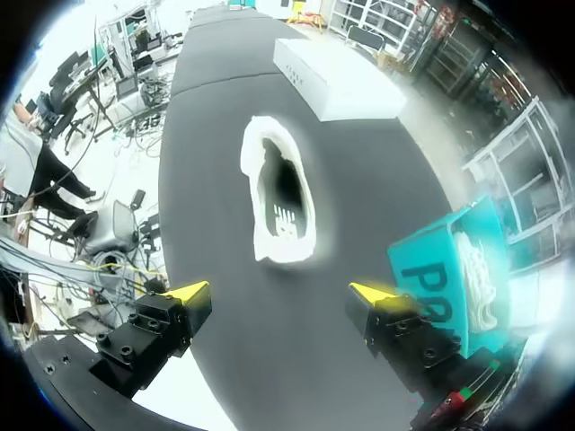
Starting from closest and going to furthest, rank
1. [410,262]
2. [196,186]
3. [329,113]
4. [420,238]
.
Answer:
[420,238] < [410,262] < [196,186] < [329,113]

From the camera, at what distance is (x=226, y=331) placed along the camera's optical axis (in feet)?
0.85

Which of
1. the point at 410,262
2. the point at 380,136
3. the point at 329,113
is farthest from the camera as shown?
the point at 380,136

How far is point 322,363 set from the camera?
0.25 m

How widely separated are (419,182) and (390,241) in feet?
0.68

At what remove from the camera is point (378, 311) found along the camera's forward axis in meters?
0.07

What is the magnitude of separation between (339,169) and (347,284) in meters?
0.23

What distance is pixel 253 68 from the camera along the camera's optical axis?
0.49 metres

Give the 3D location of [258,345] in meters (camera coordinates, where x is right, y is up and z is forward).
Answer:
(-0.037, -0.205, 0.255)

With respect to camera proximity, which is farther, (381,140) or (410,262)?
(381,140)

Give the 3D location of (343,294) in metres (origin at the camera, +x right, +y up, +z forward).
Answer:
(0.106, -0.130, 0.294)

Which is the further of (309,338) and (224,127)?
(224,127)

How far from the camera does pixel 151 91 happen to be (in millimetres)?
1321

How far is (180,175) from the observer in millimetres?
342

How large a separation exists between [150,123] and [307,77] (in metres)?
1.65

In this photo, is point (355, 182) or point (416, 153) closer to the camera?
point (355, 182)

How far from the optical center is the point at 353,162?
0.39 metres

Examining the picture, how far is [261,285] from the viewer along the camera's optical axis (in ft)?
0.95

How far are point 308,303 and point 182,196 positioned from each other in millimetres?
297

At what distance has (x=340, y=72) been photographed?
0.37 meters

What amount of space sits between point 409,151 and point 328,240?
1.255 ft

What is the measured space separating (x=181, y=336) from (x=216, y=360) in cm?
25.9

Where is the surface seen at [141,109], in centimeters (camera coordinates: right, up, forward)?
(-134.1, 103.5, 122.3)
